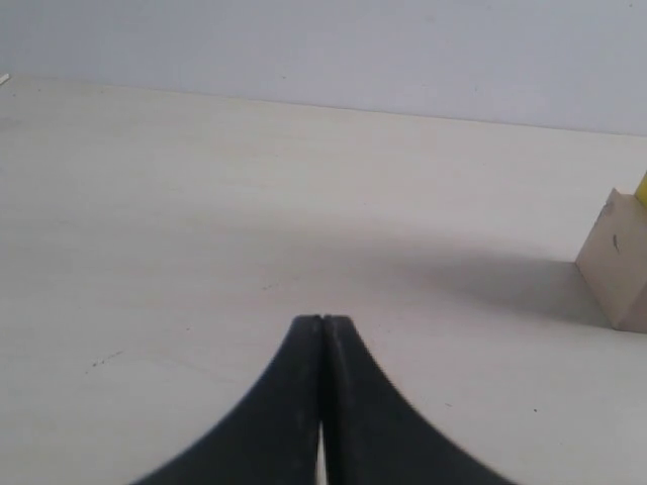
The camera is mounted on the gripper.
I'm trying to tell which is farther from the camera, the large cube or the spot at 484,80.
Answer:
The spot at 484,80.
